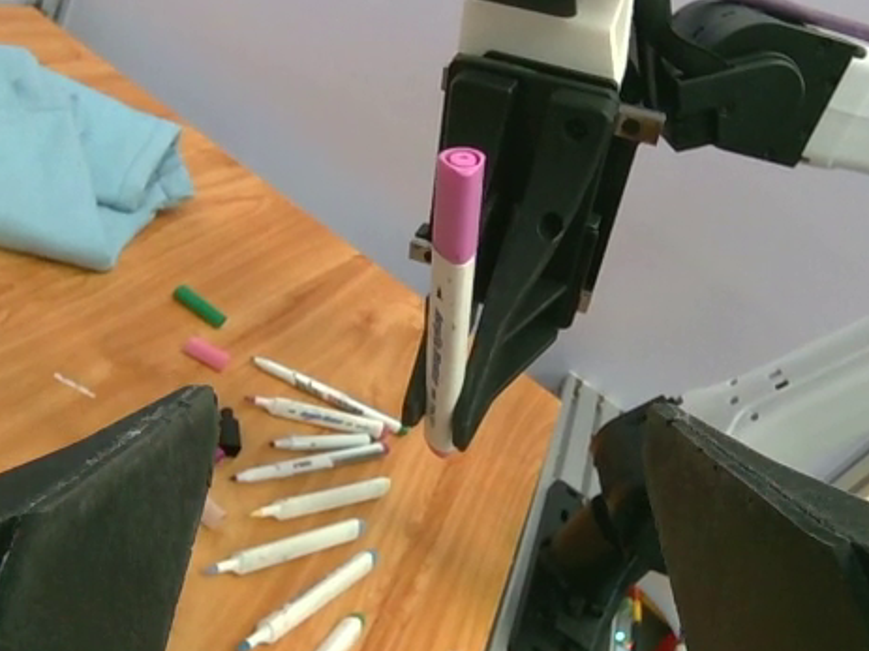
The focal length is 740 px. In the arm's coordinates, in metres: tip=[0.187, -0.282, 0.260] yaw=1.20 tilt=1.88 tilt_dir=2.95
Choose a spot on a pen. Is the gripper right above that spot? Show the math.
Pen: pixel (453, 306)
Where the gripper would land: below the picture
Offset right in the picture ≈ 0.012 m
Offset up in the picture ≈ 0.069 m
Picture right, in the arm's axes = (cos(yaw), sin(yaw)) = (cos(1.20), sin(1.20)) = (0.362, 0.932)
Picture up, in the arm's axes = (-sin(yaw), cos(yaw)) = (-0.932, 0.362)
Move = offset right · picture right + offset up · picture up = 0.012 · (0.362, 0.932) + 0.069 · (-0.932, 0.362) = (-0.060, 0.036) m
Goal = tip + move = (0.187, -0.282) + (-0.060, 0.036) = (0.127, -0.246) m
Length of the move = √((-0.060)² + 0.036²) = 0.070 m
Lined up (within 0.02 m)? 0.070 ≥ 0.02, so no
